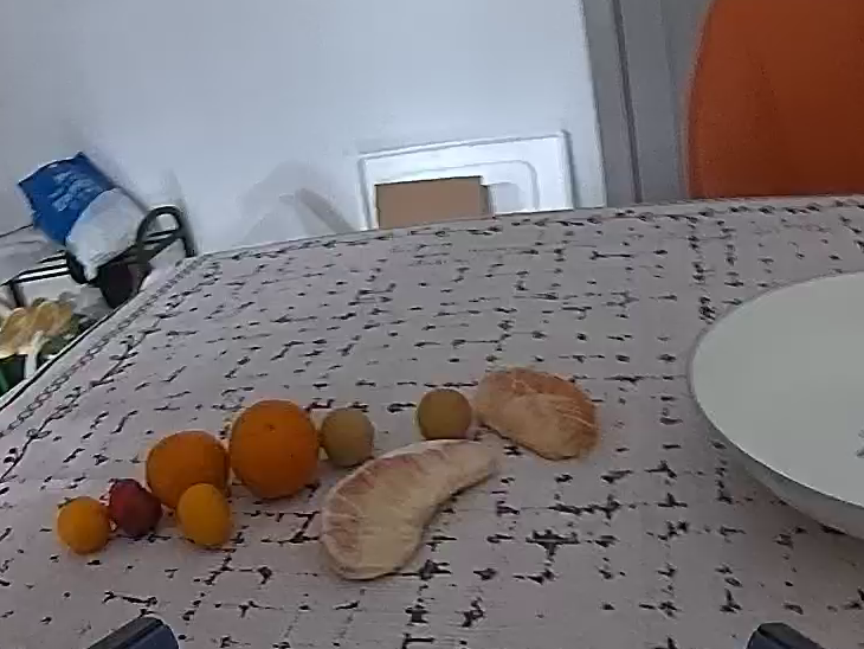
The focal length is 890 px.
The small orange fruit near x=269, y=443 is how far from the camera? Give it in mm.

Depth: 374 millimetres.

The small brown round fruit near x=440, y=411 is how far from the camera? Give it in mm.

Depth: 402 millimetres.

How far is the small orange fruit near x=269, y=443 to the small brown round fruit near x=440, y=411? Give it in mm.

Roughly 80 millimetres.

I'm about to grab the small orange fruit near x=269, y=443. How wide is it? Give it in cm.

Just about 4.0 centimetres.

